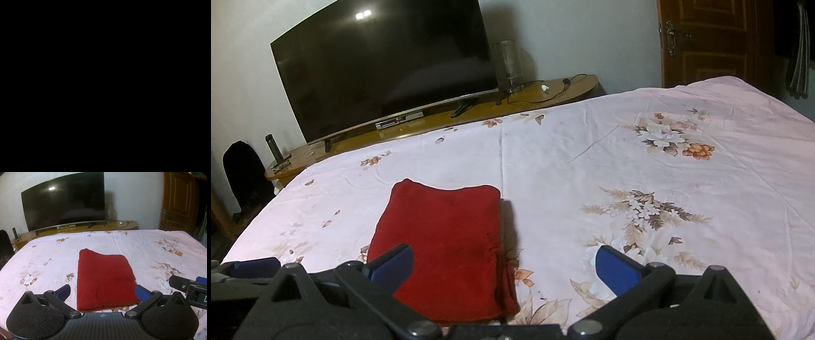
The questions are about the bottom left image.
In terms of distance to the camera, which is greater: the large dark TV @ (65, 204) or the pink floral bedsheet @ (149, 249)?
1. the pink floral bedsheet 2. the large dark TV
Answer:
2.
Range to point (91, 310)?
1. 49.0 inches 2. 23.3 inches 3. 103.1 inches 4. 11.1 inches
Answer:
4.
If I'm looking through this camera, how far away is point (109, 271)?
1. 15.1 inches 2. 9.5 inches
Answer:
1.
